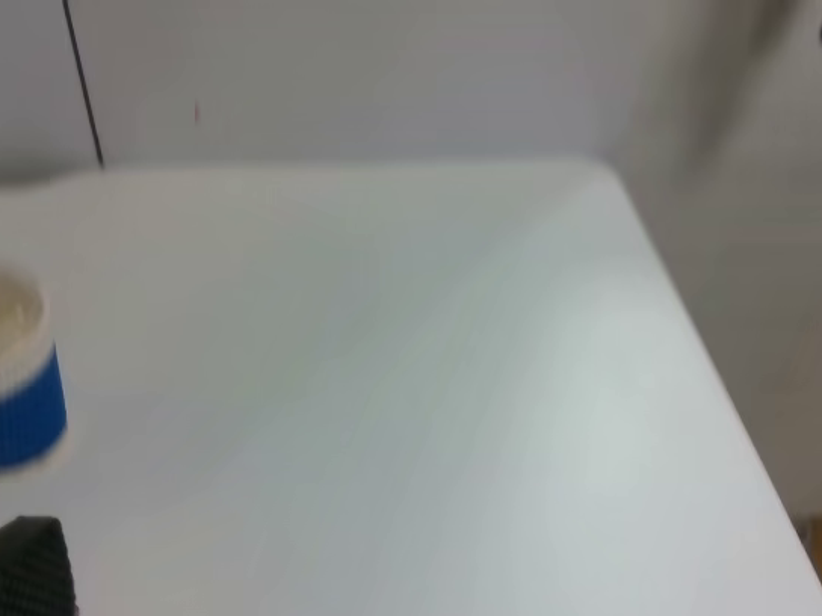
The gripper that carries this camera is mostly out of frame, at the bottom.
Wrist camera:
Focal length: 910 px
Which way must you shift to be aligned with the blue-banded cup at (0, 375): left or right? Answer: That's left.
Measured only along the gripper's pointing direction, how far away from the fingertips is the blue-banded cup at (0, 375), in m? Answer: 0.283 m more.
